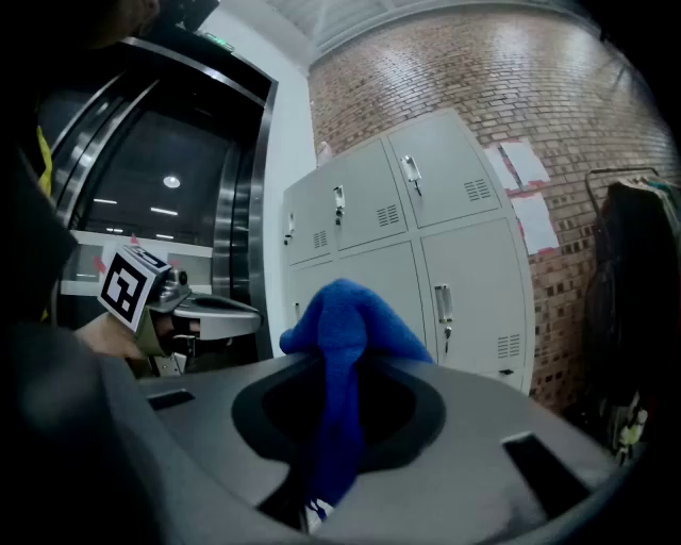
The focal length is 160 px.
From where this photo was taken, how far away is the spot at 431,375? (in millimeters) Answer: Estimated at 61 millimetres.
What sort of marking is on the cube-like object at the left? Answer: It has a blocky black-and-white square pattern, like a printed tracking marker.
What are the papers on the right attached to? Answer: The brick wall beside the lockers
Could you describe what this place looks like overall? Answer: It's an indoor space with a bank of pale grey metal lockers standing against a brick wall, with dark metal-framed glass doors to the left. Dark clothes hang on a rack at the right, and in the foreground a gripper holds a bright blue cloth.
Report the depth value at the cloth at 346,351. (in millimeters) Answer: It's about 94 millimetres away.
